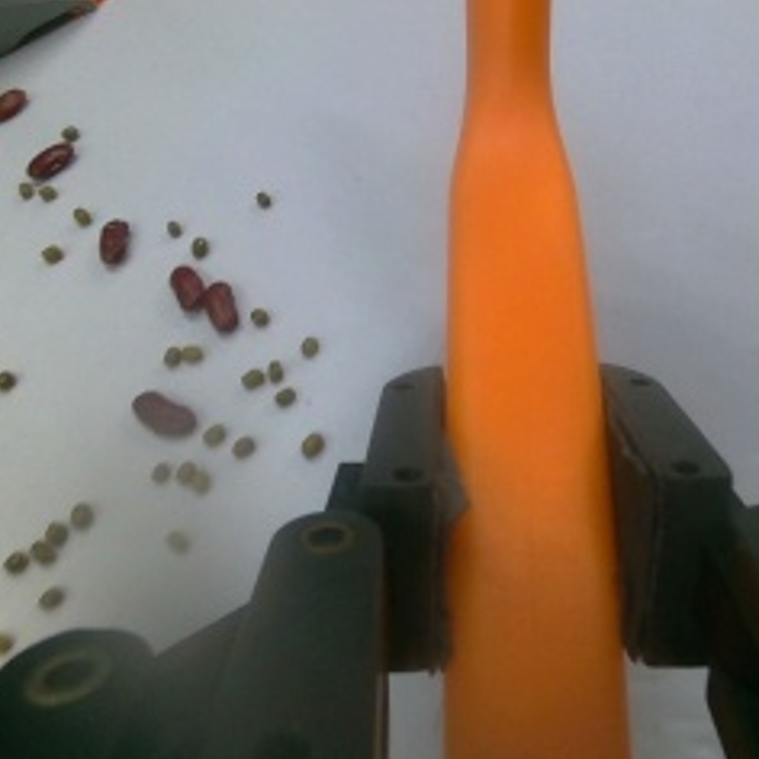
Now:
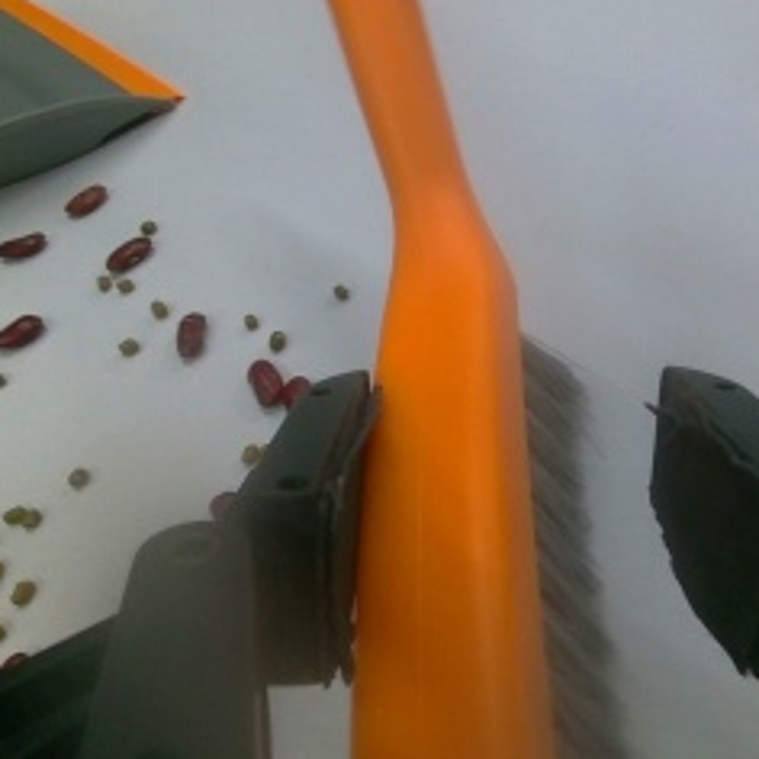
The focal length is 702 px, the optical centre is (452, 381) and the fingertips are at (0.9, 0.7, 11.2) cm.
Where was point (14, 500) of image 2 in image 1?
out of view
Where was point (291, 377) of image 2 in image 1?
[212, 282]
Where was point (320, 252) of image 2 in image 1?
[242, 159]
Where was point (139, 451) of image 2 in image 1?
[64, 355]
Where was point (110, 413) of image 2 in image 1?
[35, 318]
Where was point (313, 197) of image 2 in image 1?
[238, 103]
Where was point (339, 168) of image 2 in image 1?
[265, 74]
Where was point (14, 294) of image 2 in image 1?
out of view
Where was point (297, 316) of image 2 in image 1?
[220, 223]
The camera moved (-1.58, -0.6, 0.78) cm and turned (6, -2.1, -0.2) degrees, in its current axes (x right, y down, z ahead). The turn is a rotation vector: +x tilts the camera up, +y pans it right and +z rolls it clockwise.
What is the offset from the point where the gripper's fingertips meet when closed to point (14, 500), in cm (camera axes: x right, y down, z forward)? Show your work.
Same point in image 1: out of view, so can't triangulate
Estimated depth ~ 18.2 cm
Right of the camera = (x - centre x) * depth / focal length = (14 - 452) * 18.2 / 702 = -11.4 cm
Down from the camera = (y - centre y) * depth / focal length = (500 - 381) * 18.2 / 702 = 3.1 cm
Offset = (right, down, depth) - fingertips = (-11.4, 3.1, 18.2) - (0.9, 0.7, 11.2) = (-12.3, 2.4, 7.0) cm
Would closing now pinch that exact spot? no
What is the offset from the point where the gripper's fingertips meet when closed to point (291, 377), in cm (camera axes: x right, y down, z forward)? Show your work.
Same point in image 1: (212, 282)
Lens distortion: small
With the camera's turn undone = (212, 282) rotated by (-6, 2.1, 0.2) degrees = (243, 356)
Disparity in x = 243 - 291 = -48 px
Pixels from centre = 243 - 452 = -209 px
Depth = (focal length * move right - pixels from centre * move ahead) / disparity = (702 * (-1.58) - (-209) * 0.78) / (-48) = (-1109.16 - (-163.02)) / (-48) = -946.14 / (-48) = 19.7 cm
Right of the camera = (x - centre x) * depth / focal length = (291 - 452) * 19.7 / 702 = -4.5 cm
Down from the camera = (y - centre y) * depth / focal length = (377 - 381) * 19.7 / 702 = -0.1 cm
Offset = (right, down, depth) - fingertips = (-4.5, -0.1, 19.7) - (0.9, 0.7, 11.2) = (-5.4, -0.8, 8.5) cm
Would closing now pinch that exact spot? no
